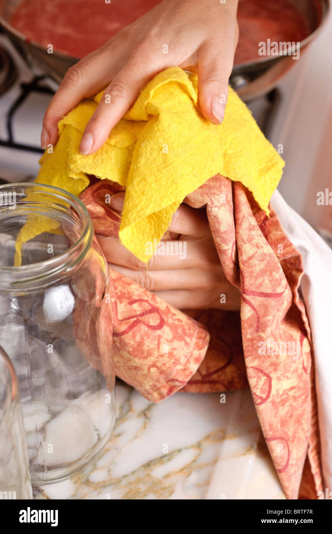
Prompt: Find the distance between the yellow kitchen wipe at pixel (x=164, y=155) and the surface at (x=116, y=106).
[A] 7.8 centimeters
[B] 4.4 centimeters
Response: [A]

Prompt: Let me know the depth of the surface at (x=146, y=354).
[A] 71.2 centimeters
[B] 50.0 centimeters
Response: [A]

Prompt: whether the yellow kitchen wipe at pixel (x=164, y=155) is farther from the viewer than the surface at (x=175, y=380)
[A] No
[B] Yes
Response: [A]

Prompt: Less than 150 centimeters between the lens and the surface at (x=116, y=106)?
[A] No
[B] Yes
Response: [B]

